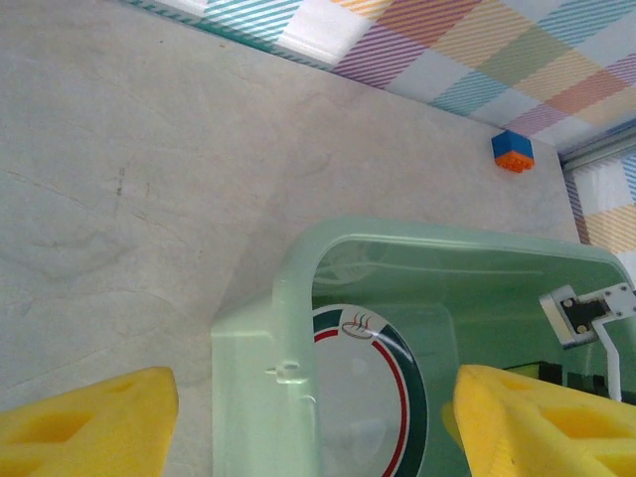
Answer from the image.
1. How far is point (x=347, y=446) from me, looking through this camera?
~33.1 centimeters.
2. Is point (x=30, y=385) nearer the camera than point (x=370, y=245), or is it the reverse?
Point (x=370, y=245).
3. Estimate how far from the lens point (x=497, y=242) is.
~25.9 centimeters.
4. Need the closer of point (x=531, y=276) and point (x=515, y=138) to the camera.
Point (x=531, y=276).
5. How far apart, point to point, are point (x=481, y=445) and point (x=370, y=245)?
~13.7 centimeters.
